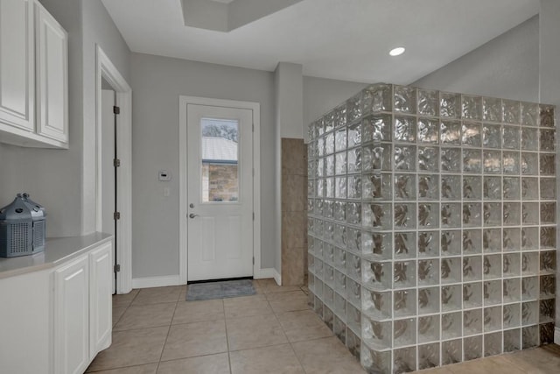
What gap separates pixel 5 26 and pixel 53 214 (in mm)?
1132

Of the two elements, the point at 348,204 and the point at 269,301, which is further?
the point at 269,301

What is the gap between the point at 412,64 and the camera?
11.0ft

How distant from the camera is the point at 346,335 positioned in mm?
1986

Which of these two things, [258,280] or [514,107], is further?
[258,280]

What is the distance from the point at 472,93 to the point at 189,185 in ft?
11.4

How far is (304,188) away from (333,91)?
1.53 metres

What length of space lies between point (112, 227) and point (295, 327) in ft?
7.19

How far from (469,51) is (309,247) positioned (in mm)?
2905

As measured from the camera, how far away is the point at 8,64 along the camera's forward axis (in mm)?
1337

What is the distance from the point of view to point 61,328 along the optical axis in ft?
4.39

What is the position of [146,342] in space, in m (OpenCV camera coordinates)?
(-1.03, 1.20, 2.04)

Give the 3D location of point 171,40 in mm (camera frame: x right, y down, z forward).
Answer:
(-1145, -1548, 2797)

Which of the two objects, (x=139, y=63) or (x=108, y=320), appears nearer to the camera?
(x=108, y=320)

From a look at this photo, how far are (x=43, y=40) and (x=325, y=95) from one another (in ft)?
9.87

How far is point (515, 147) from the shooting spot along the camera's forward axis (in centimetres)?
196

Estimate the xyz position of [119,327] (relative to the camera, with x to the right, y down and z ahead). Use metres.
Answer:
(-1.37, 1.20, 2.26)

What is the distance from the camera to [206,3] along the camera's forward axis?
8.49ft

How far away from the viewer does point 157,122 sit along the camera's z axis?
123 inches

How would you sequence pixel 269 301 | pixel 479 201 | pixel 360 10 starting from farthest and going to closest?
pixel 269 301 > pixel 360 10 > pixel 479 201

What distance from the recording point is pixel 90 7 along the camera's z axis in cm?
202

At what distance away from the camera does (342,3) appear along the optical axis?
2234mm

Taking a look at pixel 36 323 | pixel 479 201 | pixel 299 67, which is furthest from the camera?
pixel 299 67
